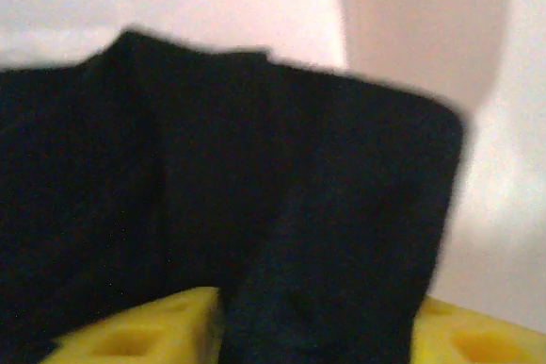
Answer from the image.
With respect to the gripper tips, the lateral displacement of the black cloth at x=189, y=184 is 2.9 centimetres left.
Along where the gripper points, the separation between its tips and the black cloth at x=189, y=184 is 1.3 centimetres.
The vertical component of the black cloth at x=189, y=184's offset from the gripper axis, in the wrist image, is 2.8 centimetres up.
